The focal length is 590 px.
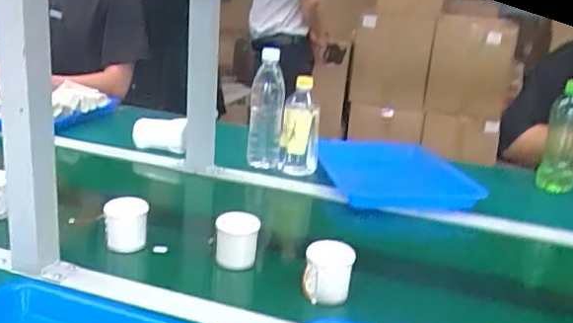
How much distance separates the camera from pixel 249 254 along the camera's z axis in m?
0.764

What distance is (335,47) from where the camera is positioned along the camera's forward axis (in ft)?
7.123

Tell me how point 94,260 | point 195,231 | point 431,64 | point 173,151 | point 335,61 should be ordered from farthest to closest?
point 431,64, point 335,61, point 173,151, point 195,231, point 94,260

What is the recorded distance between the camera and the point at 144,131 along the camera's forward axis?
1.179 meters

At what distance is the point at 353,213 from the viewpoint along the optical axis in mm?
1023

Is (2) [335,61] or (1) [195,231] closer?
(1) [195,231]

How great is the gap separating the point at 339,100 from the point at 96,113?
4.617ft

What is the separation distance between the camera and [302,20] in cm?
211.1

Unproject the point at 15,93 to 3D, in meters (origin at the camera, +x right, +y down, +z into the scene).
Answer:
(-0.306, -0.077, 0.661)

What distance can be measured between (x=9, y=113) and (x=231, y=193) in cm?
47.1

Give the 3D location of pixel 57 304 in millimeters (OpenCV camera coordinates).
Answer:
(-240, 150, 619)

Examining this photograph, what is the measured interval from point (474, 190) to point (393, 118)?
5.499 feet

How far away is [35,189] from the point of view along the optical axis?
30.86 inches

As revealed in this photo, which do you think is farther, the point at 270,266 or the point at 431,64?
the point at 431,64

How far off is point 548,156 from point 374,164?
1.100ft

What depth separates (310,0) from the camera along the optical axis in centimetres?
197.7

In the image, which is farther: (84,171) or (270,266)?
(84,171)

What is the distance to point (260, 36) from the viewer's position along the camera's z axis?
7.169ft

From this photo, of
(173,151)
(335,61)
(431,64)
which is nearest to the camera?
(173,151)

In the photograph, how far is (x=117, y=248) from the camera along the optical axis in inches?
30.95

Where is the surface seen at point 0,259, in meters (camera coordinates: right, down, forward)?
(-0.355, 0.121, 0.730)

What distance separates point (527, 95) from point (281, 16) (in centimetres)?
98.6

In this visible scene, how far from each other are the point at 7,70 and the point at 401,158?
2.594ft
